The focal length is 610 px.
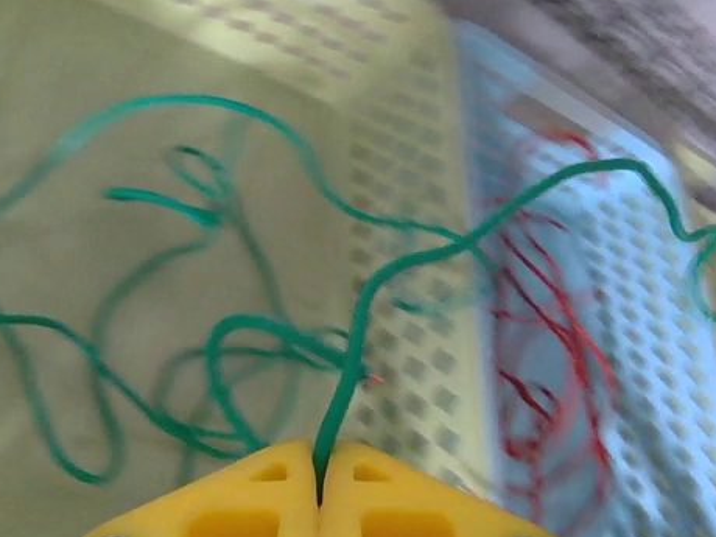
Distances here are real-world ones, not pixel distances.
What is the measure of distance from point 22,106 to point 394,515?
232 mm

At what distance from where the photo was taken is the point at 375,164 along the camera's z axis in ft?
1.00

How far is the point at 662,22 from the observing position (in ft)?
1.60

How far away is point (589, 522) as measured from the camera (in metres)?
0.38

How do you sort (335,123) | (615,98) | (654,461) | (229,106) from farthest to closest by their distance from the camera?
(615,98)
(654,461)
(335,123)
(229,106)

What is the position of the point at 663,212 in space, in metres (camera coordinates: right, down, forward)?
(0.197, -0.036, 0.407)

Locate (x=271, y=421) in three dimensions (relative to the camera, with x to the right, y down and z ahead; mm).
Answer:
(-37, 65, 262)

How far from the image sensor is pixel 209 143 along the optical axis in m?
0.28

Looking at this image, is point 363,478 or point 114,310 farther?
point 114,310

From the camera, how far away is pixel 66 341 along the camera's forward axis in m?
0.22

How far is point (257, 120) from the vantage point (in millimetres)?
307

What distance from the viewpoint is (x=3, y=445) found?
19.6 centimetres

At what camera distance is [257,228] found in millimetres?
287

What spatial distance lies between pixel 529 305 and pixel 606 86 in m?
0.26

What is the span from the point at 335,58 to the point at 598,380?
0.27m

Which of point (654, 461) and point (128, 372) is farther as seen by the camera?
point (654, 461)

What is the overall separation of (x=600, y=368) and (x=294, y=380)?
233 mm

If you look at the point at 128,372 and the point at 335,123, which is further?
the point at 335,123

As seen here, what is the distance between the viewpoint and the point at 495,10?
1.590ft

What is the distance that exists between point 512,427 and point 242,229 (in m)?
0.20

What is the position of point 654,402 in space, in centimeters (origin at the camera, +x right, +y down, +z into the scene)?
(17.9, 8.1, 38.5)

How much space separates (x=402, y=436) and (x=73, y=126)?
186 mm

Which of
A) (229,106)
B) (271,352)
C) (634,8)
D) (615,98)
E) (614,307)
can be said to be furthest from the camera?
(615,98)
